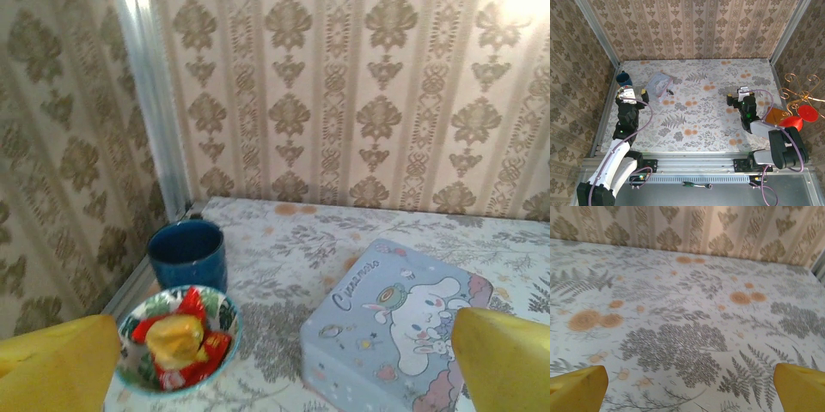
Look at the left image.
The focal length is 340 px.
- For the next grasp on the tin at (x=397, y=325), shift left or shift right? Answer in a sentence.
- For alignment with the tin at (x=397, y=325), the direction of travel is right.
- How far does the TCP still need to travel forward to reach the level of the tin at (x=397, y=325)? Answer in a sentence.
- In the pointing direction, the distance still to close between the jaws and the tin at (x=397, y=325) is 153 mm.
